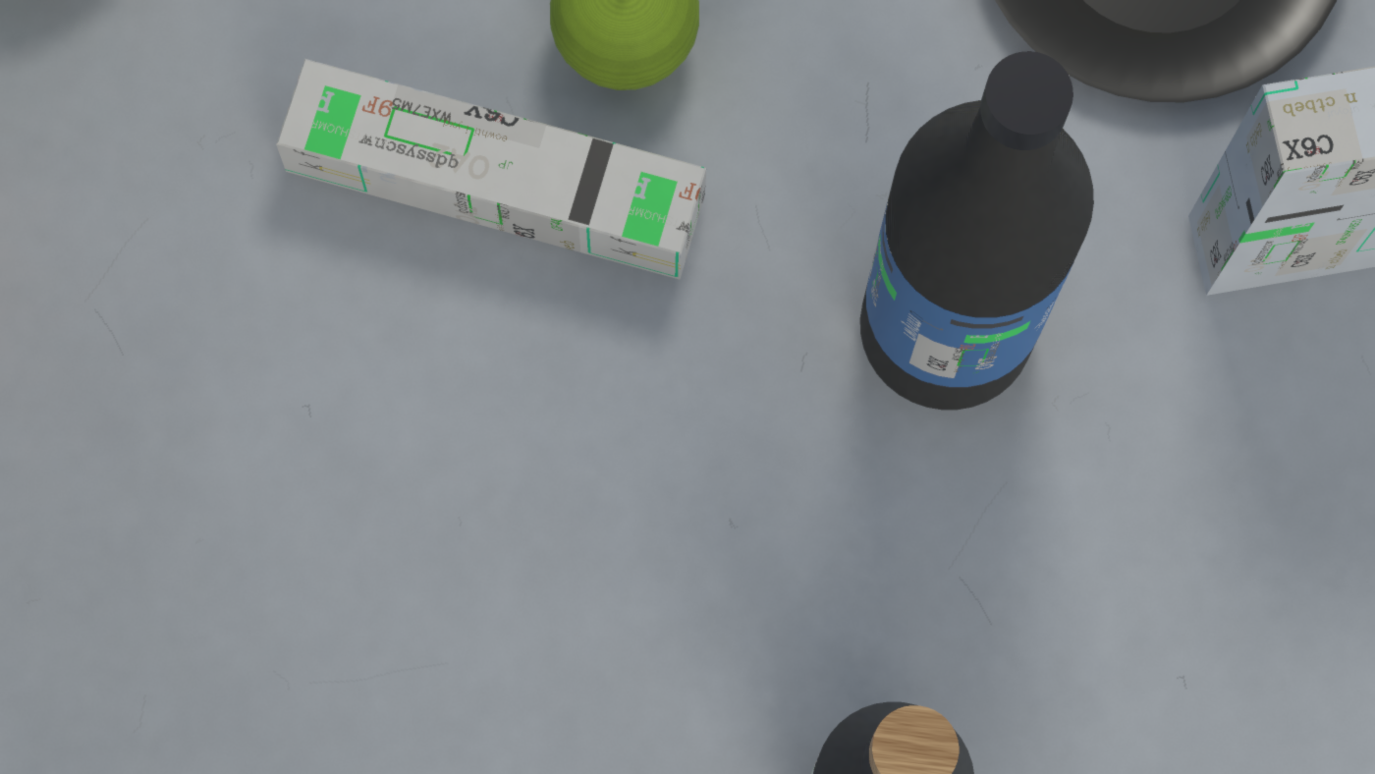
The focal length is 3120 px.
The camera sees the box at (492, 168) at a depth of 4.4 ft.
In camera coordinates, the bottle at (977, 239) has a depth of 3.7 ft.
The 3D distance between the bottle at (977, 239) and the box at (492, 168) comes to 0.9 ft.
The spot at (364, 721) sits 4.3 ft from the camera.
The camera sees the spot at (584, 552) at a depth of 4.4 ft.
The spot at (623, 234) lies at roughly 4.3 ft from the camera.
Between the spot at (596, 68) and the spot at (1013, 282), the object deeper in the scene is the spot at (596, 68).
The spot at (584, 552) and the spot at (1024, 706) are 0.6 ft apart.
